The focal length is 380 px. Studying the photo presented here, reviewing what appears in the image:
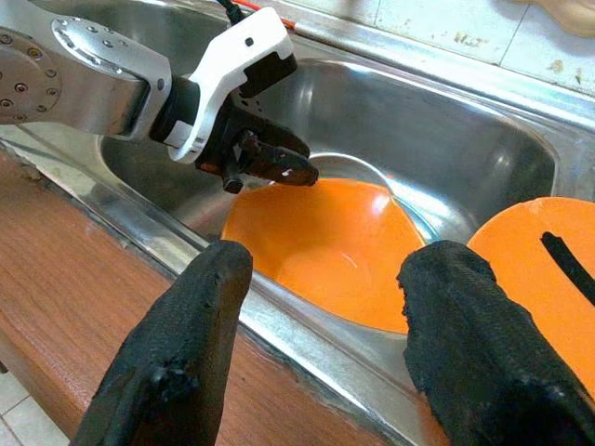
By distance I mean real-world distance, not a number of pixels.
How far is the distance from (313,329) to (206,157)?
0.149 meters

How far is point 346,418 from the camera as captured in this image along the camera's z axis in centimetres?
15.0

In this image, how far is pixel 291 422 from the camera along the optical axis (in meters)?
0.148

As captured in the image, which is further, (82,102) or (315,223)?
(315,223)

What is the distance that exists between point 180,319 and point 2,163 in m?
0.270

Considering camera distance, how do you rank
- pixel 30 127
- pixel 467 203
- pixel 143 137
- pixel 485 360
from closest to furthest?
pixel 485 360
pixel 143 137
pixel 30 127
pixel 467 203

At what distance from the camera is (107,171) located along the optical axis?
0.261 metres

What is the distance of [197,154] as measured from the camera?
0.259 metres

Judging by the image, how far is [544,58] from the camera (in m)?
0.448

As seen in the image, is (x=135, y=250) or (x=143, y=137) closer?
(x=135, y=250)

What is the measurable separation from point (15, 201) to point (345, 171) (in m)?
0.298

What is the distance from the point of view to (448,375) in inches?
2.96

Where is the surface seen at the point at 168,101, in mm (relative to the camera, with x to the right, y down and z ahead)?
(-83, -77, 243)

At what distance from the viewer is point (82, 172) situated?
255 millimetres

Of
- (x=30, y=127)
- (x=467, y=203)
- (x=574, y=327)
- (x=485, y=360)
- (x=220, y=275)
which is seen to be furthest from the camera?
(x=467, y=203)

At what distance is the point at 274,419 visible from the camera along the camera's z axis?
0.148 meters

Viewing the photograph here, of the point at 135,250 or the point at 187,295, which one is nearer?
the point at 187,295

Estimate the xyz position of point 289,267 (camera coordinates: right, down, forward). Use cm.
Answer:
(-0.7, 4.7, 37.1)

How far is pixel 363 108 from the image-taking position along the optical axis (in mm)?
512

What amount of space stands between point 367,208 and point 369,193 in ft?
0.050

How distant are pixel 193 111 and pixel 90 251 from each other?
0.358 feet

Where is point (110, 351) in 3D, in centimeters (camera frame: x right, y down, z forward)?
(-8.1, 5.8, 16.3)

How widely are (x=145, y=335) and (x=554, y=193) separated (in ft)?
1.139
